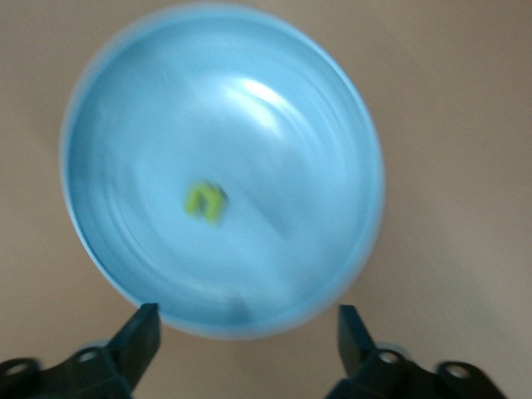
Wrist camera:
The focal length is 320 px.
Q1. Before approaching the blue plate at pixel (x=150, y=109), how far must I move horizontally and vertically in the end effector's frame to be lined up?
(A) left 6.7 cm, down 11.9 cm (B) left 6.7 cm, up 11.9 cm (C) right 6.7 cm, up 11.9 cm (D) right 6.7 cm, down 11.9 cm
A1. (B)

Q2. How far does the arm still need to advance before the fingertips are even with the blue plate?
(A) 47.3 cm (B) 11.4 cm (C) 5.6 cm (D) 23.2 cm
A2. (C)

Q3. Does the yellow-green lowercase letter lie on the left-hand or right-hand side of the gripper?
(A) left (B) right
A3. (A)

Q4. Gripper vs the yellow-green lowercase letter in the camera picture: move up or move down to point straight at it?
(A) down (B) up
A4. (B)

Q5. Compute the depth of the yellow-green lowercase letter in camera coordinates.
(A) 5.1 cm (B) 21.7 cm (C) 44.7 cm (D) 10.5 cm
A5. (B)

